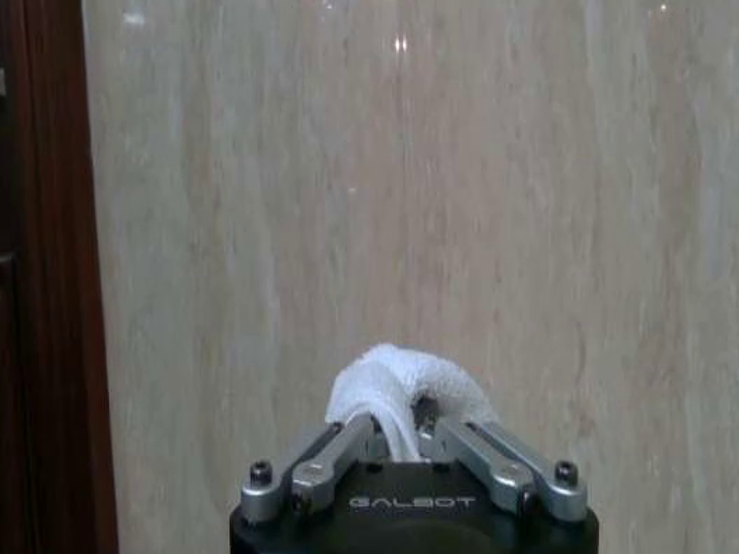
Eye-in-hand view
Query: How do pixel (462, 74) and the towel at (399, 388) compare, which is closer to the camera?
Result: towel at (399, 388)
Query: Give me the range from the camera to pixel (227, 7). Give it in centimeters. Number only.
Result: 32.8
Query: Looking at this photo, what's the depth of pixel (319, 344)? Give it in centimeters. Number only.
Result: 33.1
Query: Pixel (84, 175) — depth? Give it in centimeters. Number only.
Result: 34.4
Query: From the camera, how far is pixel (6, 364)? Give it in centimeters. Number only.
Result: 49.5
